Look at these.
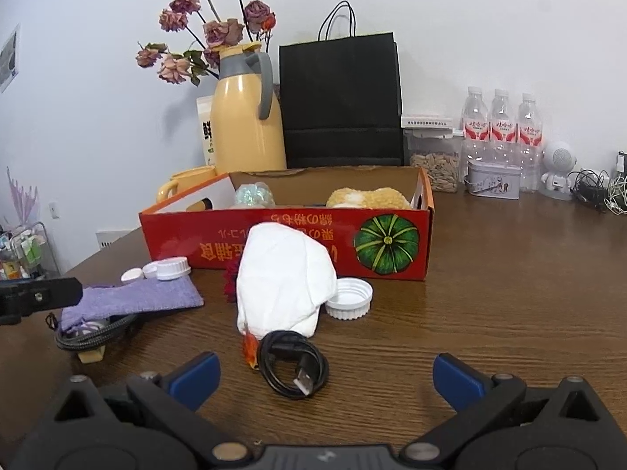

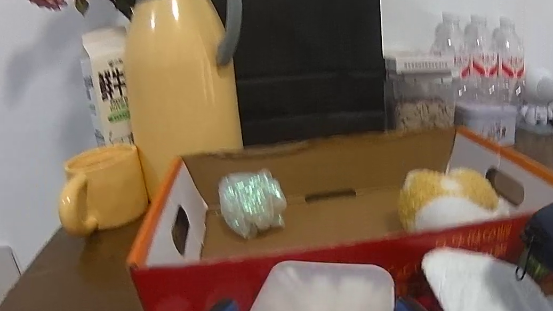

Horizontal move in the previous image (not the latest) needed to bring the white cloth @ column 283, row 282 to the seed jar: right.
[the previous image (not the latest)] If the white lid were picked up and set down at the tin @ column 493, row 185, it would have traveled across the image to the right.
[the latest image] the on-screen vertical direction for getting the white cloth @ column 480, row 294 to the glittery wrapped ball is up
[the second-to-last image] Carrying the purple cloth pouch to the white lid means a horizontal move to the right in the frame.
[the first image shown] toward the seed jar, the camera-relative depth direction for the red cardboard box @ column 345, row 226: farther
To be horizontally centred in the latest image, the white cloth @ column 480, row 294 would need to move left.
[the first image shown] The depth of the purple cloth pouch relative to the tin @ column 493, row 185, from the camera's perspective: closer.
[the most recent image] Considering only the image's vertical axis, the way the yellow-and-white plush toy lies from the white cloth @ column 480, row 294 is up.
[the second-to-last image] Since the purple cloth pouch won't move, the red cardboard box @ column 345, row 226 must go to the left in the image to meet it.
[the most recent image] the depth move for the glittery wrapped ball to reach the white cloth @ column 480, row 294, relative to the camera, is closer
